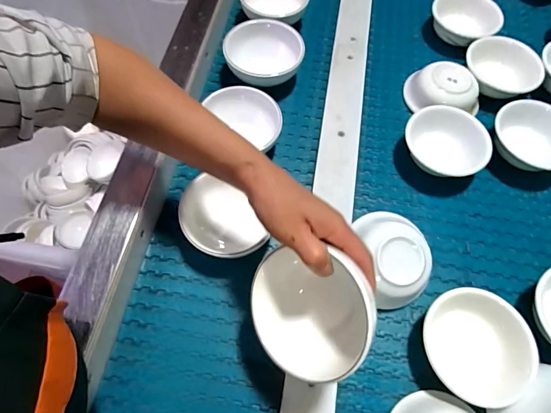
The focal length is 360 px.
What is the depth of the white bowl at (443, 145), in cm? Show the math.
Opposite edges: (405, 141), (492, 141)
Actual span ≈ 12.0 cm
Apparent span = 492 - 405 = 87 px
Distance from the camera = focal length · actual span / apparent span = 360 · 12.0 / 87 = 49.7 cm
